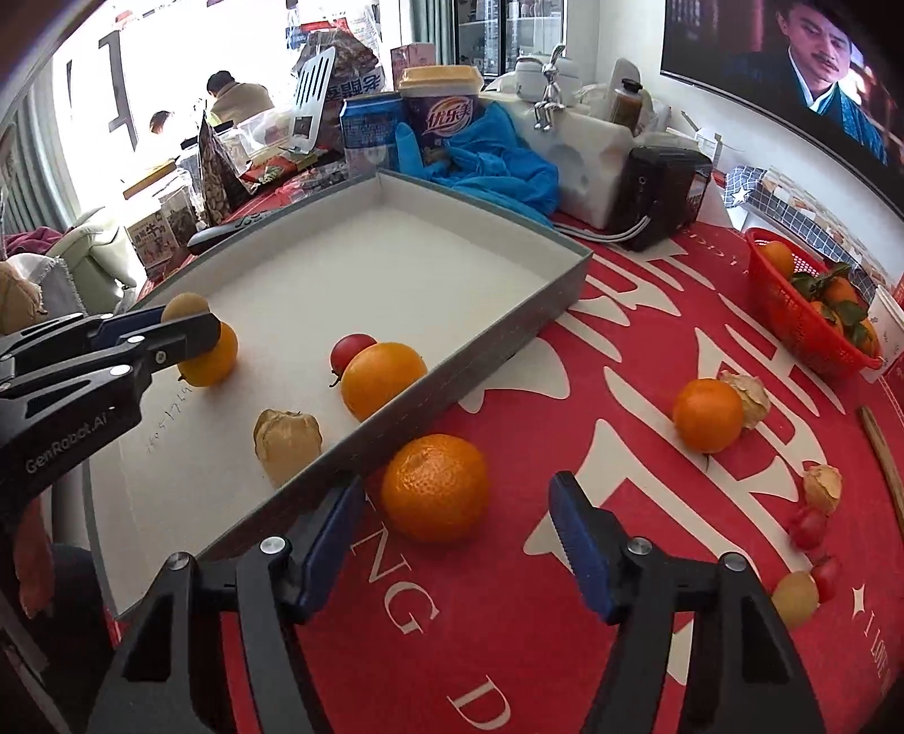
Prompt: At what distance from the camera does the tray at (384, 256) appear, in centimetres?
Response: 22.9 centimetres

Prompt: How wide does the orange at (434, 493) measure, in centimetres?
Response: 3.4 centimetres

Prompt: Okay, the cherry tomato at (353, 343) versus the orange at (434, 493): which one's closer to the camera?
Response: the orange

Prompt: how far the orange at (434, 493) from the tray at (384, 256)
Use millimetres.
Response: 184 millimetres

